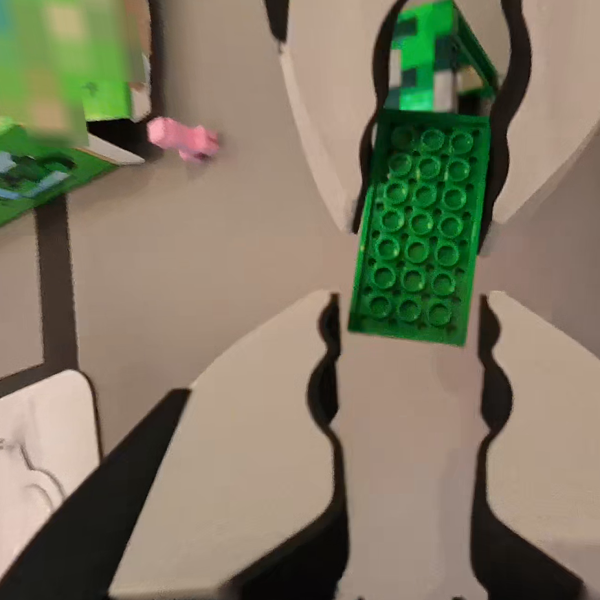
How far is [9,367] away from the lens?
1.746 ft

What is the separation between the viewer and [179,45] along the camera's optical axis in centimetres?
43.5

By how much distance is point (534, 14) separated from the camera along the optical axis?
11.1cm

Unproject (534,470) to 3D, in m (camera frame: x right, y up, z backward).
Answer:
(0.035, -0.026, -0.071)

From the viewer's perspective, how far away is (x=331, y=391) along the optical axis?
0.346ft

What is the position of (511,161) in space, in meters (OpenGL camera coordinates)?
(0.056, 0.036, -0.129)

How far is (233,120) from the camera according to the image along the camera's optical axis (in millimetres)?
390

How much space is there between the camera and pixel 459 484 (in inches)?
9.99

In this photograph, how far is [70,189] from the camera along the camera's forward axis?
49.8 cm

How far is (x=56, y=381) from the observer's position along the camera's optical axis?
47.8cm

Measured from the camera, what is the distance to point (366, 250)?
145 mm

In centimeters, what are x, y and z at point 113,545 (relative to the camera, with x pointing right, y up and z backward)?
(-2.3, -3.2, -7.1)
